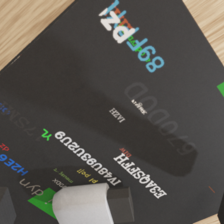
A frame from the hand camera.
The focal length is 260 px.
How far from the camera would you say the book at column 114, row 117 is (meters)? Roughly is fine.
I'd say 0.13 meters.
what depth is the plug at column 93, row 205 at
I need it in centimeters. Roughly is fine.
Roughly 14 centimeters from the viewpoint.
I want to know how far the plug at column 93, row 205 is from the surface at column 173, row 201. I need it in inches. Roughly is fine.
Straight line: 2 inches.
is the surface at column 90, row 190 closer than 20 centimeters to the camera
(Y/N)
Y.
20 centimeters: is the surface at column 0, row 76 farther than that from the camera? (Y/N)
N.
